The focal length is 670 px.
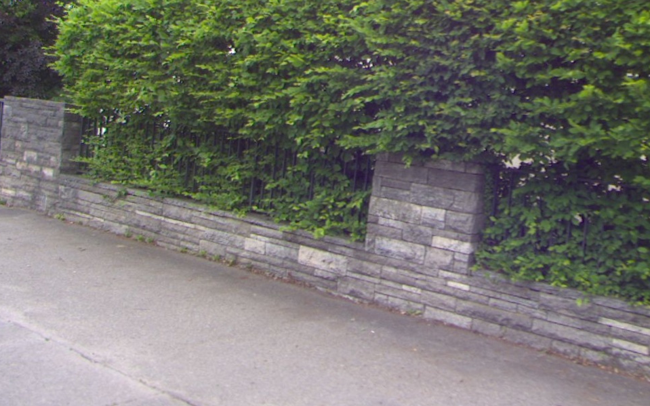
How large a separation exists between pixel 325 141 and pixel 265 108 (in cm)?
70

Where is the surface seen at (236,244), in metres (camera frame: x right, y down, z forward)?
(-0.86, 0.39, 6.94)

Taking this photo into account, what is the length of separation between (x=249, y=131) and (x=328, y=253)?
4.67ft

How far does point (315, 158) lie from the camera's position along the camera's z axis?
641cm

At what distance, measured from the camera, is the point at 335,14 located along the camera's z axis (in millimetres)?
5752

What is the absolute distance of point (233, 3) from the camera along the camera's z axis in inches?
252

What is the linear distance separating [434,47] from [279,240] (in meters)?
2.44

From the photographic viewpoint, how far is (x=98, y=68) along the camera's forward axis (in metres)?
8.15

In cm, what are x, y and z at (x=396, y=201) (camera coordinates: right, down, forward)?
(61, -1, 566)

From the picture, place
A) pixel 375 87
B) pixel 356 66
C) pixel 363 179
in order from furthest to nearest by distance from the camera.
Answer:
pixel 363 179 → pixel 356 66 → pixel 375 87

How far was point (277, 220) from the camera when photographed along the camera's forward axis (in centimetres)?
655

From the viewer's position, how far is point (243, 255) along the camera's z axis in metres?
6.86

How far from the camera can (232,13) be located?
6.48 meters

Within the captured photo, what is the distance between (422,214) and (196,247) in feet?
9.22

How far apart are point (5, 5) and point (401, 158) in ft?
61.3

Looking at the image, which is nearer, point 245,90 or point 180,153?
point 245,90

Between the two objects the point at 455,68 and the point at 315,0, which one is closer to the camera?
the point at 455,68

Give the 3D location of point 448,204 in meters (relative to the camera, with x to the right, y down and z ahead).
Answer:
(1.00, 0.01, 5.33)

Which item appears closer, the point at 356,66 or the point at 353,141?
the point at 353,141

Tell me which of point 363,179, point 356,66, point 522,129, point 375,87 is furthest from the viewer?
point 363,179

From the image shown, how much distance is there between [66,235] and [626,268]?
6021 millimetres

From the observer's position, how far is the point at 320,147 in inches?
239

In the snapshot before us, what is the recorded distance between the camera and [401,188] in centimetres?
564
